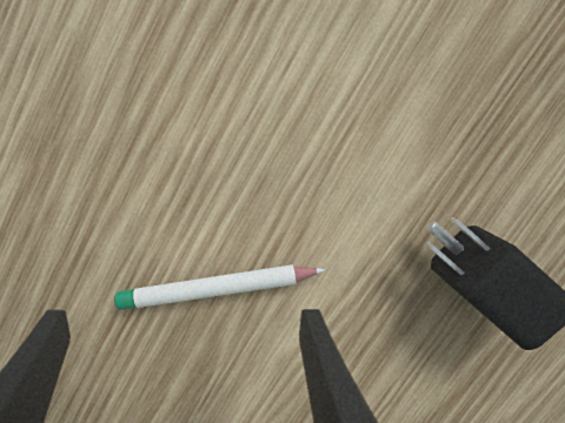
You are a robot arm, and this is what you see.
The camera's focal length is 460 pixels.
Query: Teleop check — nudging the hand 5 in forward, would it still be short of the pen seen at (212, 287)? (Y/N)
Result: N
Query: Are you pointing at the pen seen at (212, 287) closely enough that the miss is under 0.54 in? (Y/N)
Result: N
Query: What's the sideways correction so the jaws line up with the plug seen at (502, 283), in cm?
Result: 11.0 cm right
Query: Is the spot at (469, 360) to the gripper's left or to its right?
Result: right
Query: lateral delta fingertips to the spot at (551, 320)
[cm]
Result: 12.8 cm right
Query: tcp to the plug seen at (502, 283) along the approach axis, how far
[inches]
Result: ~1.1 in
